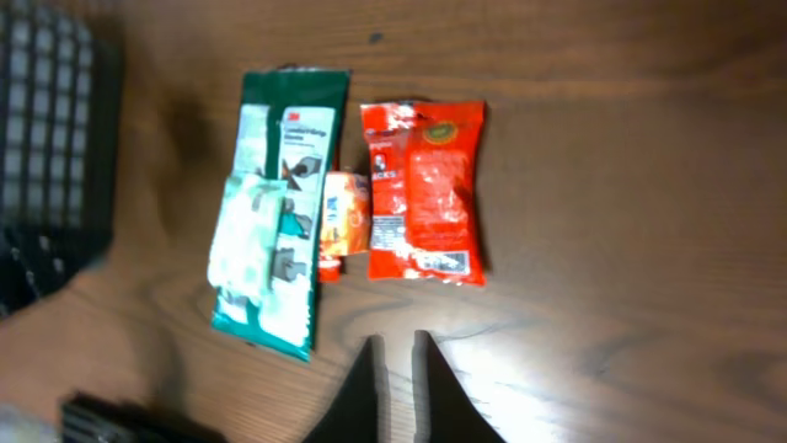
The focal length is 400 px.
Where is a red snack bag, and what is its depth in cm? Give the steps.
Pixel: (422, 134)
Opposite edges: (422, 103), (424, 277)
Apparent size = √((424 − 422)² + (277 − 103)²) = 174 px
Actual size ≈ 15.4 cm
Distance from the camera = focal length × actual size / apparent size = 400 × 15.4 / 174 = 35.4 cm
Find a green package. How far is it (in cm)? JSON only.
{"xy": [293, 97], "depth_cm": 41.4}
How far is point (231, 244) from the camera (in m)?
0.422
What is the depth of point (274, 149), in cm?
41.9
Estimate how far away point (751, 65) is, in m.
0.276
